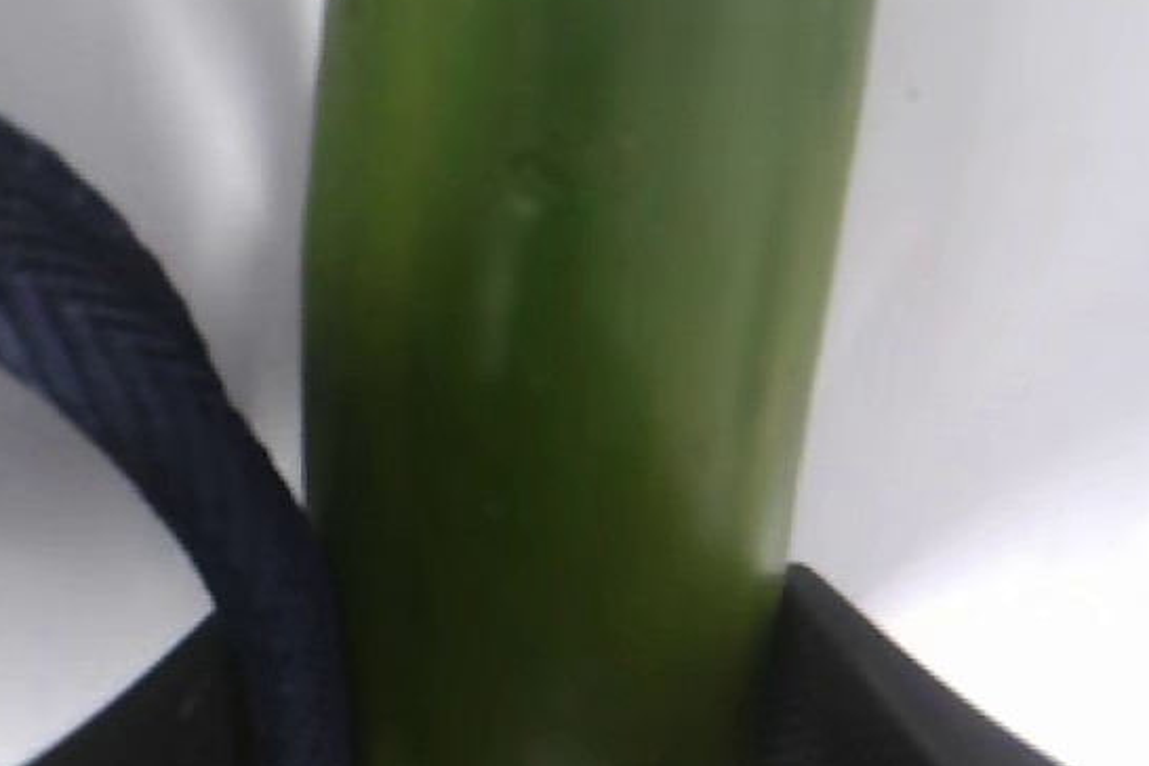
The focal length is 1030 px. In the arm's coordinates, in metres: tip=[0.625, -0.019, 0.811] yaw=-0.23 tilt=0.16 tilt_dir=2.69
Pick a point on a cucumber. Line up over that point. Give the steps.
Cucumber: pixel (579, 156)
Spot straight below the gripper: (525, 635)
Offset right in the image ≈ 0.006 m
Offset up in the image ≈ 0.057 m
Image right, in the arm's axes = (cos(yaw), sin(yaw)) = (cos(-0.23), sin(-0.23)) = (0.974, -0.228)
Image up, in the arm's axes = (-sin(yaw), cos(yaw)) = (0.228, 0.974)
Move = offset right · image right + offset up · image up = 0.006 · (0.974, -0.228) + 0.057 · (0.228, 0.974) = (0.019, 0.054) m
New position = tip + move = (0.625, -0.019) + (0.019, 0.054) = (0.644, 0.035) m
Length of the move = √(0.019² + 0.054²) = 0.057 m
Lined up before the move (within 0.02 m)? 0.057 ≥ 0.02, so no
